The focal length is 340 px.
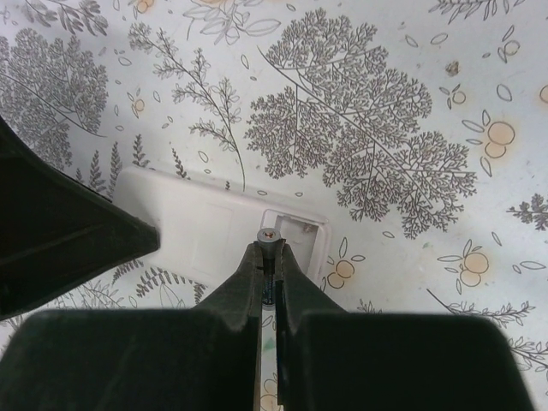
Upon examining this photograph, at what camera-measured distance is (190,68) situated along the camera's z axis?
7.97 inches

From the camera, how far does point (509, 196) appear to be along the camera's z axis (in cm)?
14.9

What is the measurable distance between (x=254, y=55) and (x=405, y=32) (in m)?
0.079

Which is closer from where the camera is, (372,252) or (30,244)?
(30,244)

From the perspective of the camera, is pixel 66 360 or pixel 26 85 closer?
pixel 66 360

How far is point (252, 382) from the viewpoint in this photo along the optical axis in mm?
62

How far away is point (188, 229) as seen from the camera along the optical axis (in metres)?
0.198

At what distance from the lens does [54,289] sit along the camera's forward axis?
5.86 inches

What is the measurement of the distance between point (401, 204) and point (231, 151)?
0.319 ft

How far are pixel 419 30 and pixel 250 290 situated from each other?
0.486 feet

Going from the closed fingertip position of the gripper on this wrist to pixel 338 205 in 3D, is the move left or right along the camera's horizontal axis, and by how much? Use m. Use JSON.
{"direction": "right", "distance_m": 0.035}

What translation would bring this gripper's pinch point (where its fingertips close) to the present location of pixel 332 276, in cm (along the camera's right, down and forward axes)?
(3.2, 1.7, 2.9)

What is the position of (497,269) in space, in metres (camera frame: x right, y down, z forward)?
(0.102, 0.027, 0.152)

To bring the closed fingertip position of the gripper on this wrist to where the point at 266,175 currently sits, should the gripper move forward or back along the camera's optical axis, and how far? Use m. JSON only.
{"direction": "forward", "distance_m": 0.039}

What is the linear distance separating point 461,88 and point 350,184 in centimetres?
6.7

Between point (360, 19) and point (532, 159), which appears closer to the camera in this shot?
point (532, 159)

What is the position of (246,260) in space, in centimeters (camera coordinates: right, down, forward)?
(-1.0, 1.9, 12.2)

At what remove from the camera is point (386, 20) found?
16.4 centimetres

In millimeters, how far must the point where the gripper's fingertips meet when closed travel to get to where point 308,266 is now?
39

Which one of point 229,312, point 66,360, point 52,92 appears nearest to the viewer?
point 66,360

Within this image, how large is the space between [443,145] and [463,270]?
5.9 centimetres

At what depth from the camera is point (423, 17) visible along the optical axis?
158 mm

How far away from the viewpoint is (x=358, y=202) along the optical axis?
17.2 centimetres

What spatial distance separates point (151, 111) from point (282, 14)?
0.099 metres

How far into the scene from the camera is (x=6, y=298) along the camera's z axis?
5.40 inches

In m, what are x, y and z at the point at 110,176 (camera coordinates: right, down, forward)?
(-0.111, -0.022, 0.226)

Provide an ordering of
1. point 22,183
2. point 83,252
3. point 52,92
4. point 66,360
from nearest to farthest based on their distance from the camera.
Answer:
1. point 66,360
2. point 22,183
3. point 83,252
4. point 52,92
